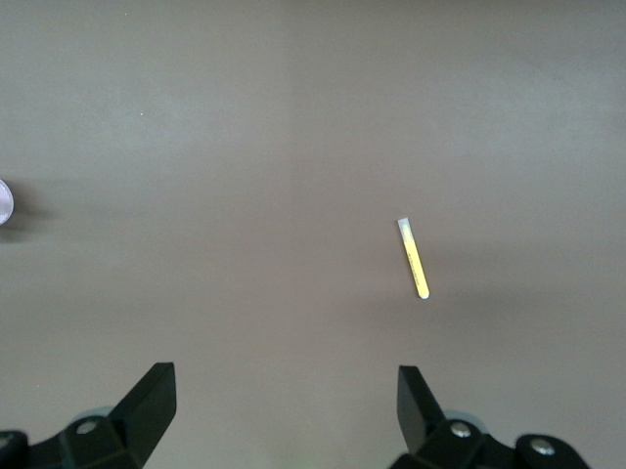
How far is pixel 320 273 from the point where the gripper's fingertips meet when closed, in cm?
43.1

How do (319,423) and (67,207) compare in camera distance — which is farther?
(319,423)

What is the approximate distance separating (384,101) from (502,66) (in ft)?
0.59

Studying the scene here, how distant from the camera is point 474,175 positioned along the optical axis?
57.6 cm

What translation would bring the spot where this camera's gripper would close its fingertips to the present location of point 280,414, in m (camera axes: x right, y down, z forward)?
(-0.049, 0.242, 0.471)

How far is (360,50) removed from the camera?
0.54m

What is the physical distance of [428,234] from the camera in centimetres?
59.0

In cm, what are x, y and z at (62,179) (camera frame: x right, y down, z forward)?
(-37.7, -8.5, 55.8)

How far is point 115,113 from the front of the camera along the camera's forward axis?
0.55 metres

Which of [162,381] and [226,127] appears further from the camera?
[226,127]

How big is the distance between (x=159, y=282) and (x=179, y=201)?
0.434 ft

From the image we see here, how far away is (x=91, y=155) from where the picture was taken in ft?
1.82

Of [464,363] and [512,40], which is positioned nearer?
[512,40]

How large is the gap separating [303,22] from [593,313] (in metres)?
0.65

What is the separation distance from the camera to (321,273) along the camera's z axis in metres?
0.59

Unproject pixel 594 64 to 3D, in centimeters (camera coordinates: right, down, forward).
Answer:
(41.1, -25.3, 55.3)

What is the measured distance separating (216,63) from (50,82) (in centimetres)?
23.9

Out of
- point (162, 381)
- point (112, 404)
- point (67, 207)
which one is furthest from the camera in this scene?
point (112, 404)

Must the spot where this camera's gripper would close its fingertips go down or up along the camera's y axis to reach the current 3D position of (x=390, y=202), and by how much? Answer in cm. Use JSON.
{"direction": "up", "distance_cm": 11.1}

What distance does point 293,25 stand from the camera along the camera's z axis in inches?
20.95

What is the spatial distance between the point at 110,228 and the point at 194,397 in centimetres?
30.5

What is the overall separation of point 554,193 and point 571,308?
19.5 centimetres

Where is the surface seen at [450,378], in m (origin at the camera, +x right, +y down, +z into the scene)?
(0.227, 0.240, 0.633)

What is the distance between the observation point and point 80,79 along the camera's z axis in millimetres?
535

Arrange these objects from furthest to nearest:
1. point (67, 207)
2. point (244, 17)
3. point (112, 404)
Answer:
1. point (112, 404)
2. point (67, 207)
3. point (244, 17)

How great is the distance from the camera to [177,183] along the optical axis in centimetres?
56.5

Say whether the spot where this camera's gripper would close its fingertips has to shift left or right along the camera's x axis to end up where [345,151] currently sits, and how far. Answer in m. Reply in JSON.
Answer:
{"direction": "right", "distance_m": 0.056}
